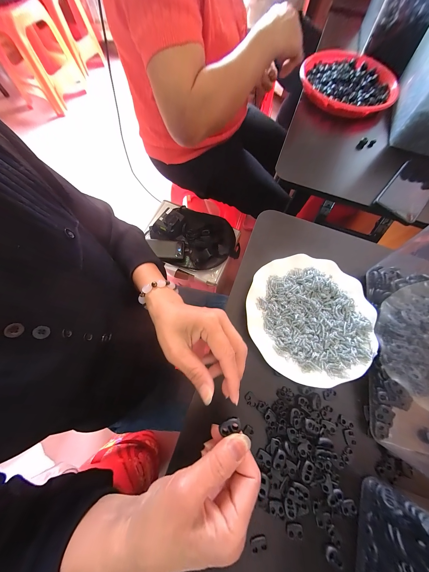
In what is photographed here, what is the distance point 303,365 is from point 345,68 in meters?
0.772

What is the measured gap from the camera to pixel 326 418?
0.810ft

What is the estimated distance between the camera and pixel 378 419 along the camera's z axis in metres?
0.237

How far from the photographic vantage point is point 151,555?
131mm

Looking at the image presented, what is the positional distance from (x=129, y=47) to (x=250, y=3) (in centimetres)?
119.1

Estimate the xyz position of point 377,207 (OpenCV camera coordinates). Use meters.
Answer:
(0.330, -0.158, 0.377)

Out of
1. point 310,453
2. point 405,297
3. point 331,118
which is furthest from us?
point 331,118

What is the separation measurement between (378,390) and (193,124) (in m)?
0.552

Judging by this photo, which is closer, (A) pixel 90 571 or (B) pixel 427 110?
(A) pixel 90 571

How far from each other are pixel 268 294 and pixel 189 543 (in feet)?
0.818

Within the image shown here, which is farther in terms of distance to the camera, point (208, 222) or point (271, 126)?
point (271, 126)

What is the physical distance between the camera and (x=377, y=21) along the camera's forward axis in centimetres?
48.6

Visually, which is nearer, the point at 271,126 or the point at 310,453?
the point at 310,453

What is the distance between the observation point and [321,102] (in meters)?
0.454

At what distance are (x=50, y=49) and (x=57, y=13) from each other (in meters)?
0.219

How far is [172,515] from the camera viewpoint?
0.137 meters

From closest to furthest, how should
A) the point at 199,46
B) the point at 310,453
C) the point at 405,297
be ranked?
the point at 310,453
the point at 405,297
the point at 199,46

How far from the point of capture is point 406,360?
0.238 meters

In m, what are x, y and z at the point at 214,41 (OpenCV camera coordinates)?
(-0.001, -0.523, 0.399)

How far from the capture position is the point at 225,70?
35.6 cm

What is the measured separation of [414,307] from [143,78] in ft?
2.276

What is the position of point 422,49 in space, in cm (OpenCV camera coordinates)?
(46.7, -53.0, 41.9)

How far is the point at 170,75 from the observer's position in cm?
33.0
